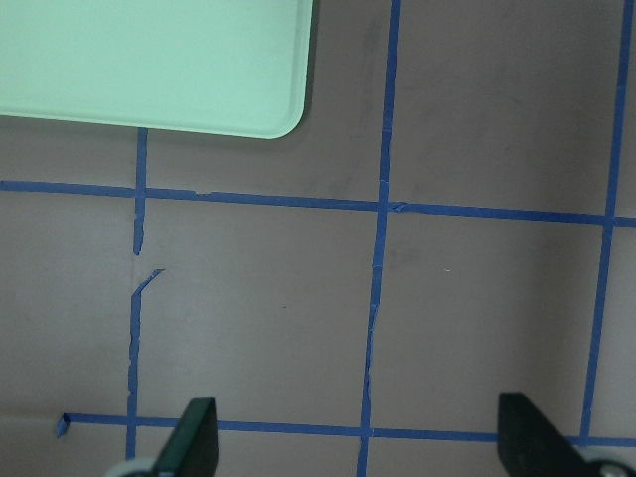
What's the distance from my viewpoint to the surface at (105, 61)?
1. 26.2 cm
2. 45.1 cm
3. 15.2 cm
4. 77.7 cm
2
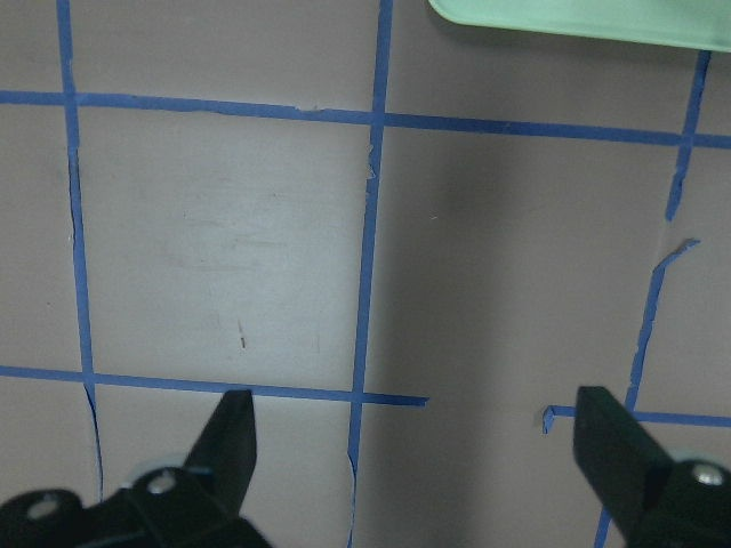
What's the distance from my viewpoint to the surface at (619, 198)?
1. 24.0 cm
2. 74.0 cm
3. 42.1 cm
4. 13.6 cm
3
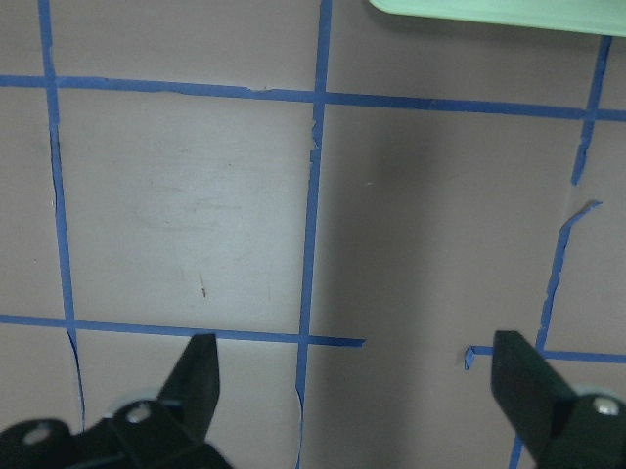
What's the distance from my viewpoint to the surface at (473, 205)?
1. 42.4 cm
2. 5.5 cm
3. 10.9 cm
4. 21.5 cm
1
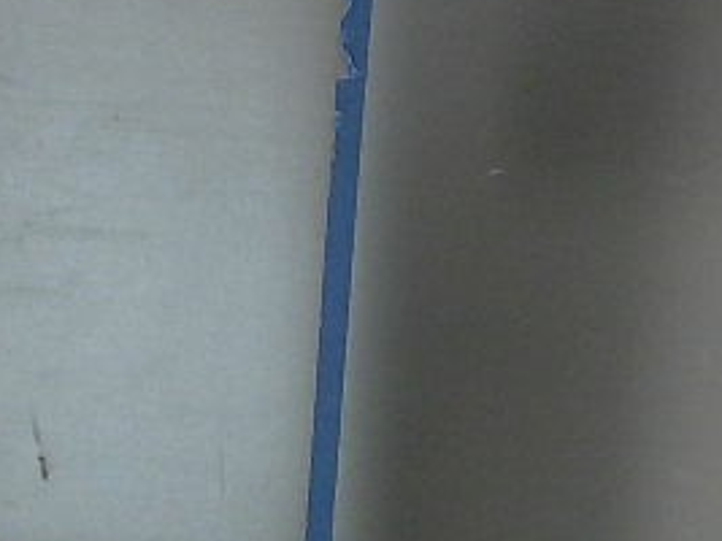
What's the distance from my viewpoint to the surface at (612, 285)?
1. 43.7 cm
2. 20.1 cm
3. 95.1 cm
1
